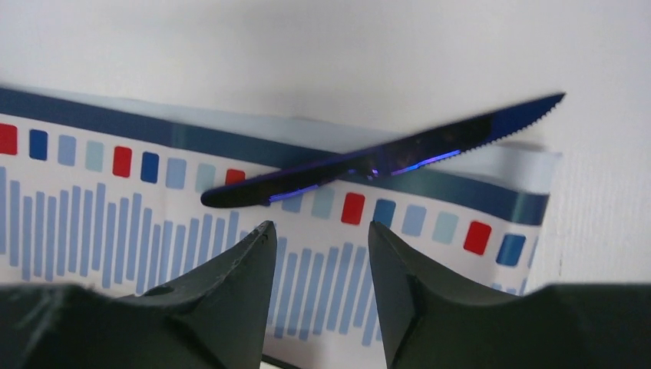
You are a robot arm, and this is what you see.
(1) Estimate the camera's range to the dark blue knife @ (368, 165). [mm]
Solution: About 198 mm
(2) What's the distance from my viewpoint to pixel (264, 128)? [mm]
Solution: About 199 mm
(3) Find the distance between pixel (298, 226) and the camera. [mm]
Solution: About 208 mm
